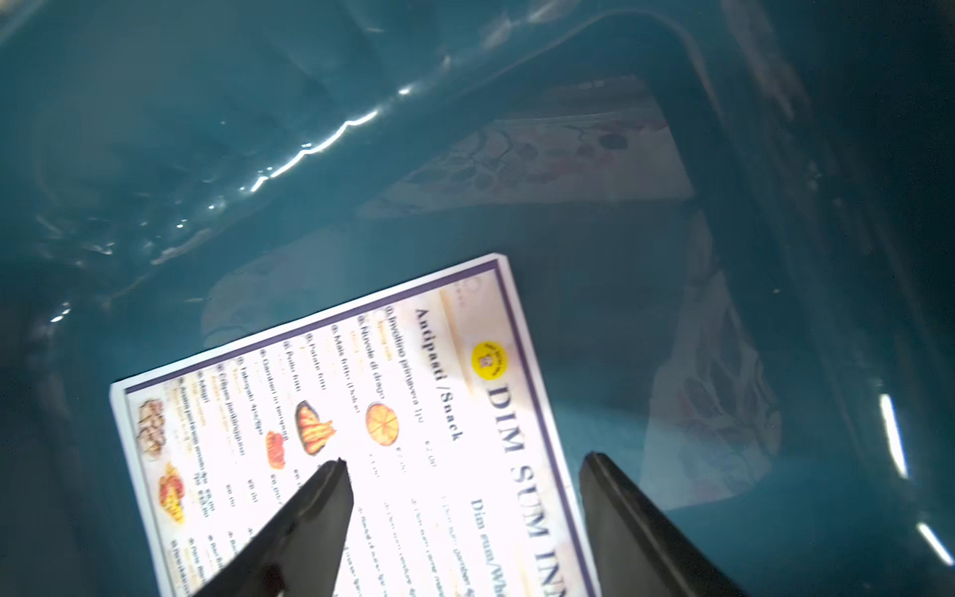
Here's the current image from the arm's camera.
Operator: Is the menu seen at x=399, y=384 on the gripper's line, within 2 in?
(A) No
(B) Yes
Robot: (B)
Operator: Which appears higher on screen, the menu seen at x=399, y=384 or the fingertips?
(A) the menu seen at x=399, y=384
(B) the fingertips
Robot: (A)
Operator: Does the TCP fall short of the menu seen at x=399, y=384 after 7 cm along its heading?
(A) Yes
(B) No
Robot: (B)
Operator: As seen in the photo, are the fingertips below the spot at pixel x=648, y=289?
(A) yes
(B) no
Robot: (A)
